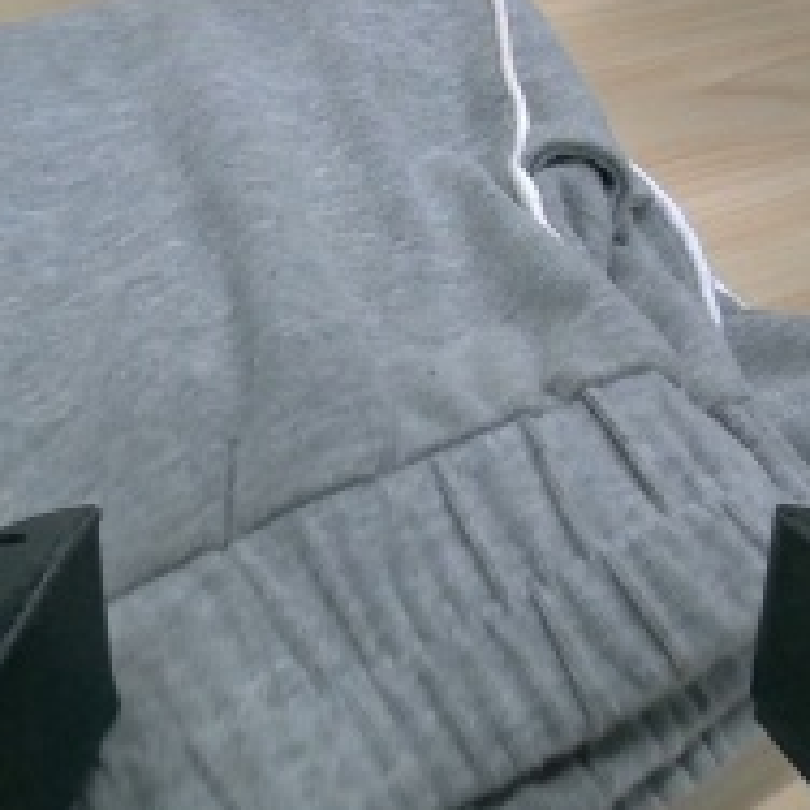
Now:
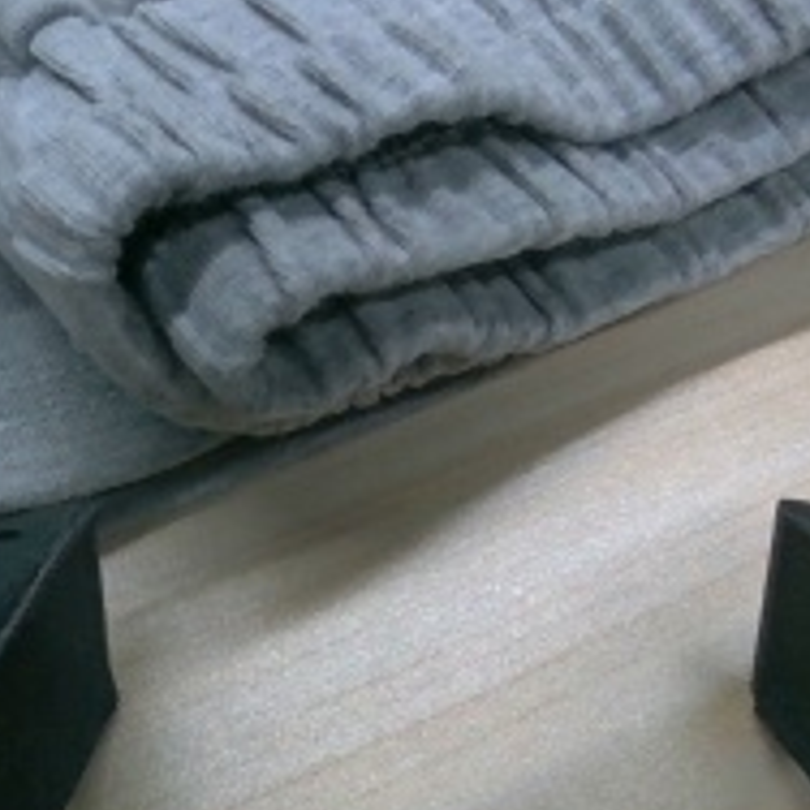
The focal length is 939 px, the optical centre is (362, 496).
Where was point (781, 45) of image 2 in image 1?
[590, 724]
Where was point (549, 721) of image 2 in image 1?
out of view
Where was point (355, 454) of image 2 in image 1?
out of view
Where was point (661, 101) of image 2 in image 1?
[477, 783]
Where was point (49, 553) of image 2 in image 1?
on the gripper
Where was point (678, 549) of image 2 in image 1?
out of view
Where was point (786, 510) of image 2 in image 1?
on the gripper
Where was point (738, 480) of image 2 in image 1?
out of view
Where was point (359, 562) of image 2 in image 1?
out of view
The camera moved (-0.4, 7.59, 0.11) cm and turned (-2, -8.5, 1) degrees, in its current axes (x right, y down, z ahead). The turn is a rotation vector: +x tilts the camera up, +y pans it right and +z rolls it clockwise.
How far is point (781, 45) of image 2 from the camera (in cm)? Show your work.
Match in image 1: (590, 724)
Lens distortion: small
With the camera's turn undone = (590, 724) rotated by (2, 8.5, -1) degrees = (746, 694)
Disparity in y = 694 − 45 = 649 px
Pixels from centre = 694 − 496 = 198 px
Depth = (focal length × move down − pixels from centre × move ahead) / disparity = (939 × 7.59 − 198 × 0.11) / 649 = (7127.01 − 21.78) / 649 = 7105.23 / 649 = 10.9 cm
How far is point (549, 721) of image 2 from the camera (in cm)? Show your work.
Match in image 1: out of view, so can't triangulate
Depth by eye ≈ 10.4 cm
